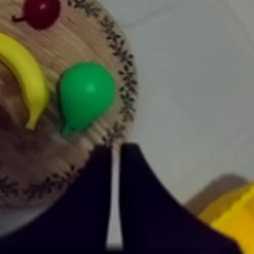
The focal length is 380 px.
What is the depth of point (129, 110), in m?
0.483
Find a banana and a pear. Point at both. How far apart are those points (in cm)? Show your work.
Banana: at (27, 72), depth ≈ 42.8 cm
Pear: at (85, 93), depth ≈ 42.2 cm
Difference in the image plane ≈ 7.2 cm
Depth difference = 42.8 − 42.2 = 0.6 cm
Total distance = √(difference in the image plane² + depth difference²) = √(7.2² + 0.6²) = 7.2 cm
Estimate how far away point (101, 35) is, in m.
0.500
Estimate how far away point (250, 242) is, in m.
0.505
